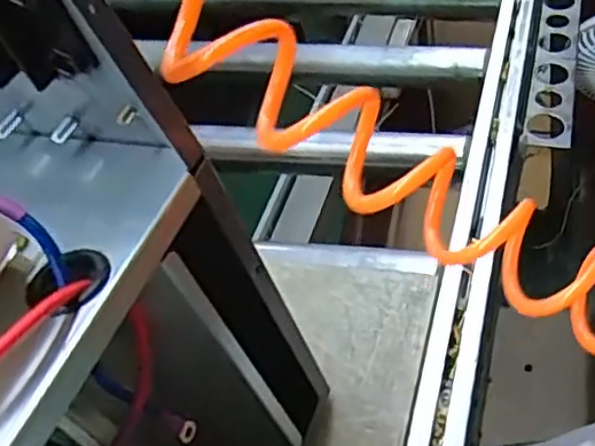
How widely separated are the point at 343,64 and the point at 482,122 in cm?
21.3

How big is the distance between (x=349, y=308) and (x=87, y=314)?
28.9 cm

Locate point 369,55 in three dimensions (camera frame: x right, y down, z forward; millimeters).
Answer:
(85, -195, 787)

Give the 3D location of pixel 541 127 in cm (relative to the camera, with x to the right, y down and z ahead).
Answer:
(24.6, -9.7, 65.2)

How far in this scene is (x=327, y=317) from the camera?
1.825 feet

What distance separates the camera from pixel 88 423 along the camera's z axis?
16.27 inches

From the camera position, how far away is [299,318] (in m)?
0.558

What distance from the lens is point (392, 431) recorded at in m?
0.482

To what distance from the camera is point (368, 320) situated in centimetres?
54.3

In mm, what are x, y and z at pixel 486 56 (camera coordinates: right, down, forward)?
(211, -188, 734)

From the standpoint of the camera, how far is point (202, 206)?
0.346 metres

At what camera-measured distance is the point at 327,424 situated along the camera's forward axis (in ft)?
1.641

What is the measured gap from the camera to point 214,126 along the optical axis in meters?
0.764

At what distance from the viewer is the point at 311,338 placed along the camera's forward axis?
1.792 ft
